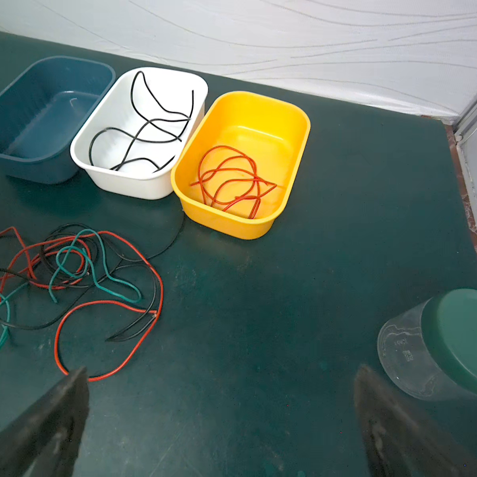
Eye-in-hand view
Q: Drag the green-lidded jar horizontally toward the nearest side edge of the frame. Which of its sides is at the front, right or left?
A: Right.
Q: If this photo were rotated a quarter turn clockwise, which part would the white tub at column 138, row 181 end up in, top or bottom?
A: Top.
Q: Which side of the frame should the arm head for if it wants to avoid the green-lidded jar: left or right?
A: Left.
